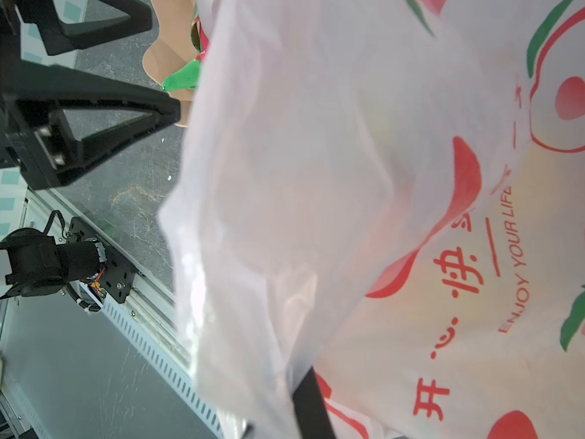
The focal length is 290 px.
Query: closer to camera: the spot at pixel (52, 356) or the spot at pixel (4, 263)?
A: the spot at pixel (52, 356)
B: the spot at pixel (4, 263)
Result: B
Query: i need the depth for the spot at pixel (115, 233)
A: 1117 millimetres
B: 2371 millimetres
C: 5035 millimetres
D: 526 millimetres
Result: D
Query: Determine the distance from the spot at pixel (109, 33) to the spot at pixel (115, 233).
A: 252 millimetres
B: 398 millimetres
Result: B
